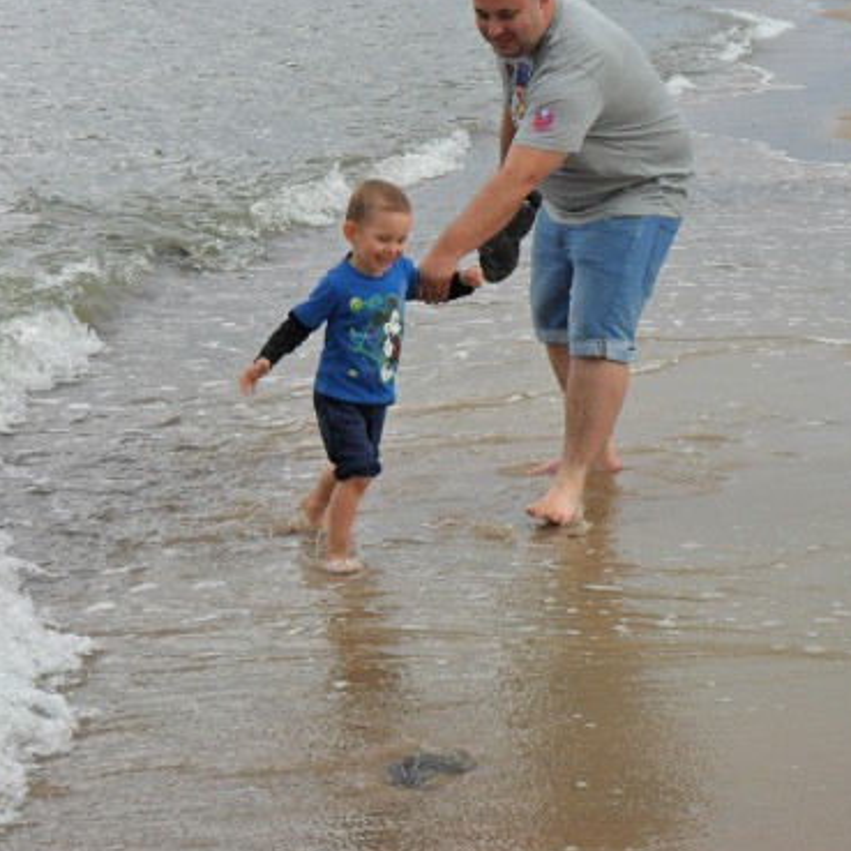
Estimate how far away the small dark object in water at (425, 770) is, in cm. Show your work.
Endpoints: (387, 778), (473, 758)
True span ≈ 19.4 cm
Span in pixels = √((473 − 387)² + (778 − 758)²) = 88 px
Focal length ≈ 1590 px
Depth = focal length × true span / span in pixels = 1590 × 19.4 / 88 = 350.5 cm
